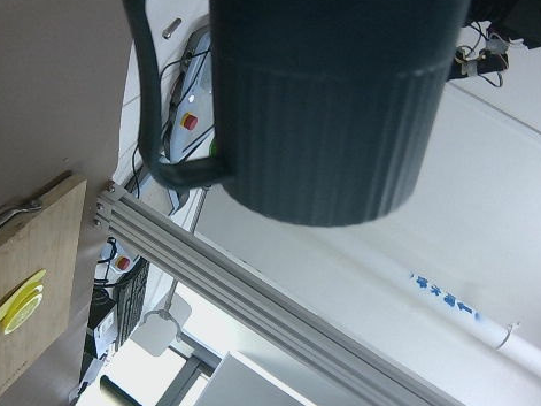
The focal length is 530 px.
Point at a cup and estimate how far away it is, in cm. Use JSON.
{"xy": [340, 76], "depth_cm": 14.6}
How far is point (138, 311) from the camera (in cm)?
162.8
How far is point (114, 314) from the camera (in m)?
1.224
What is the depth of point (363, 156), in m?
0.163
